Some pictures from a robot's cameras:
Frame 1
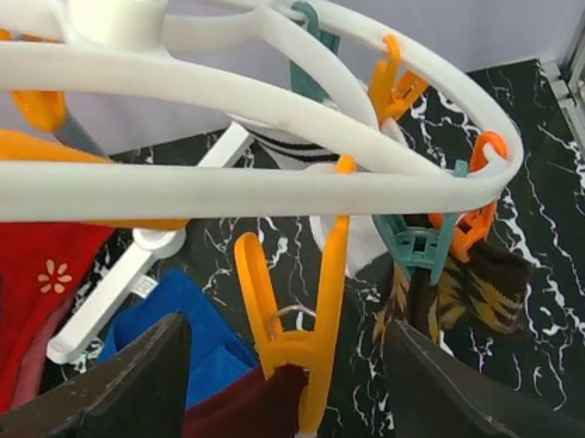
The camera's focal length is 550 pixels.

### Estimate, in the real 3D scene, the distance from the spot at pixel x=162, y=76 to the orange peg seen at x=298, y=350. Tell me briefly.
About 84 mm, straight-line.

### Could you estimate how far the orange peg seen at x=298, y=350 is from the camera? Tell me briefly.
Close to 157 mm.

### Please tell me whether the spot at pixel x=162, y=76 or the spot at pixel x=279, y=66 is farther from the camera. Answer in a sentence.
The farther one is the spot at pixel x=279, y=66.

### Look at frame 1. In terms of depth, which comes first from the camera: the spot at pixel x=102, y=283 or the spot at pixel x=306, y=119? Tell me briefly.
The spot at pixel x=306, y=119, it seems.

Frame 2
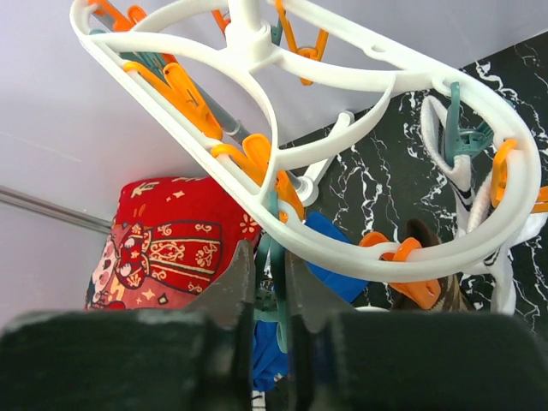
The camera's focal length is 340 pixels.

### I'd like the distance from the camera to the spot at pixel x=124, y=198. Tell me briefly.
Depth: 767 mm.

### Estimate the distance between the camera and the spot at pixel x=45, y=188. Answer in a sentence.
It's about 813 mm away.

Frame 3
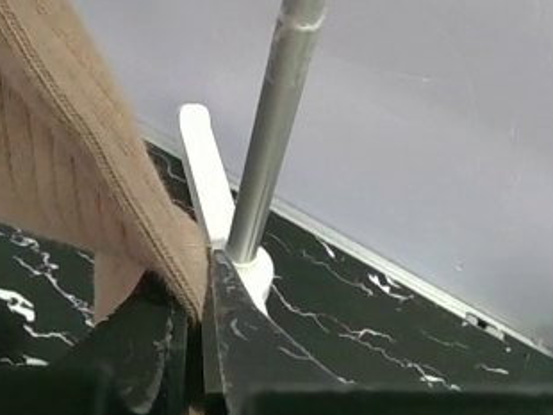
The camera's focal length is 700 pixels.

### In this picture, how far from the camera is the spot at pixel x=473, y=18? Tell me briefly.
About 502 mm from the camera.

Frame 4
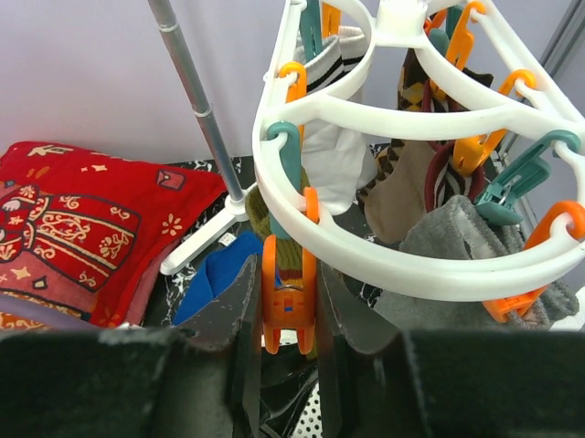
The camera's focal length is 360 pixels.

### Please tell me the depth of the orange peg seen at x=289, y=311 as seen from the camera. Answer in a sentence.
It's roughly 125 mm from the lens.

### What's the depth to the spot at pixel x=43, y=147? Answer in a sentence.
The depth is 644 mm.

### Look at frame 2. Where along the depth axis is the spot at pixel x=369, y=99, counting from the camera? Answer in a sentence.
I'd estimate 670 mm.

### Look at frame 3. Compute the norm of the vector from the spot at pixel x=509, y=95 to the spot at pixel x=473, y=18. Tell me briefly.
~65 mm

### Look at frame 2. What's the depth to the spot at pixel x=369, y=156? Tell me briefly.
Roughly 650 mm from the viewpoint.

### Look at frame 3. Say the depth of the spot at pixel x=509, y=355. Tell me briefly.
Around 586 mm.

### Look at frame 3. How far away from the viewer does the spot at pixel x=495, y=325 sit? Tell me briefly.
629 mm or so.

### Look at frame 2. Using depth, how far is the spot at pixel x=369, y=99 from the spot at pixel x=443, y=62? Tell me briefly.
Roughly 144 mm in a straight line.

